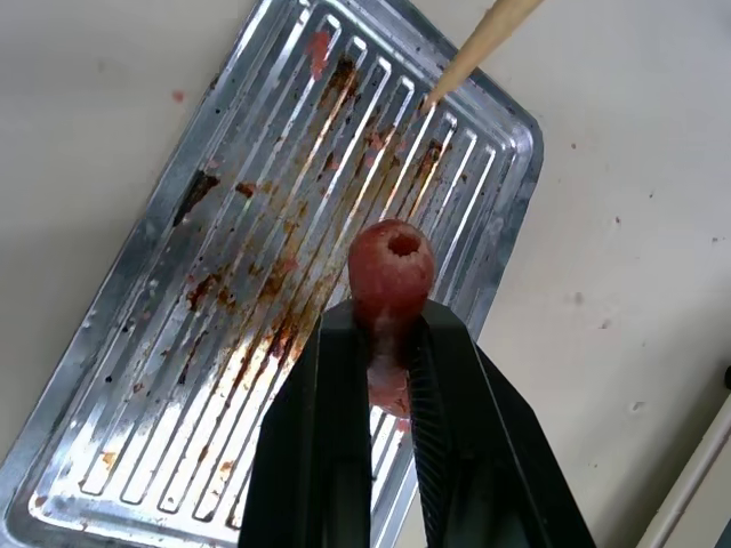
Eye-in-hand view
For this image, determine the depth of point (581, 364).
[A] 210.8 cm
[B] 23.8 cm
[C] 101.9 cm
[D] 49.3 cm
[B] 23.8 cm
the camera and point (154, 203) less than 6 cm apart?
[A] No
[B] Yes
[A] No
Range to point (380, 183)?
[A] 24.8 cm
[B] 17.7 cm
[B] 17.7 cm
Looking at this photo, what's the depth of point (571, 521)?
[A] 5.4 cm
[B] 2.6 cm
[C] 0.6 cm
[D] 1.3 cm
[A] 5.4 cm
